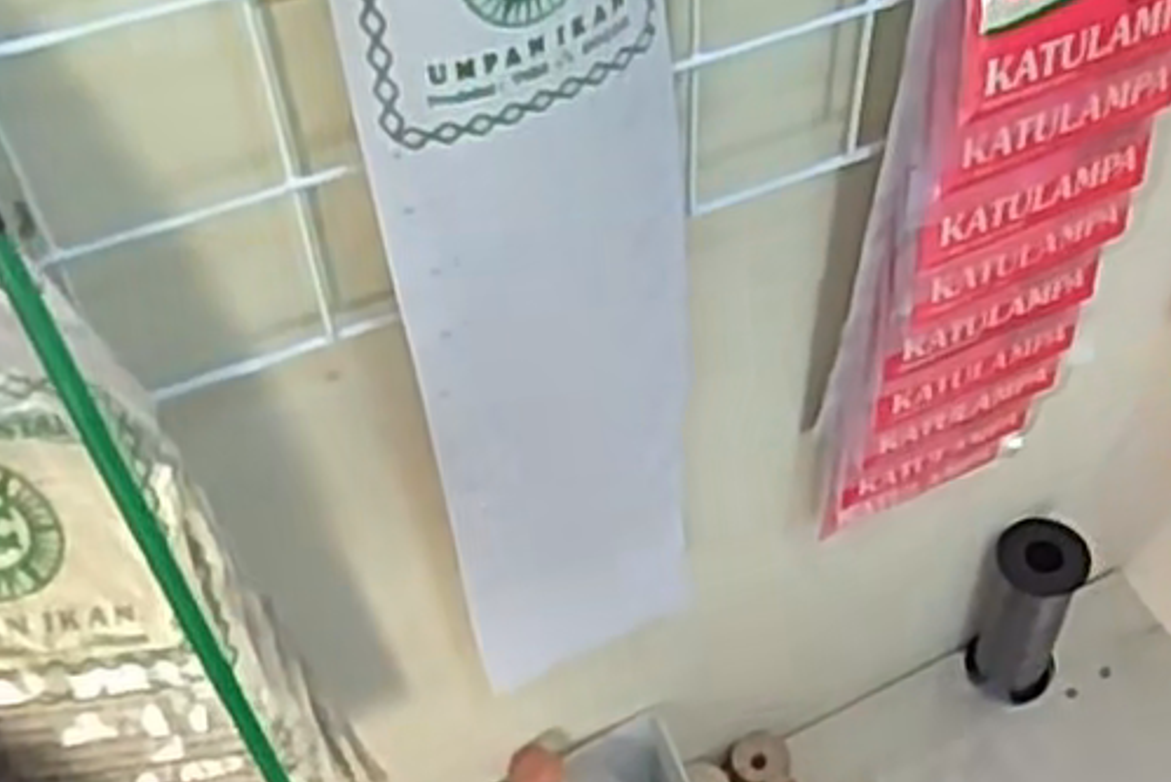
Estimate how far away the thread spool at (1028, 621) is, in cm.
86.4
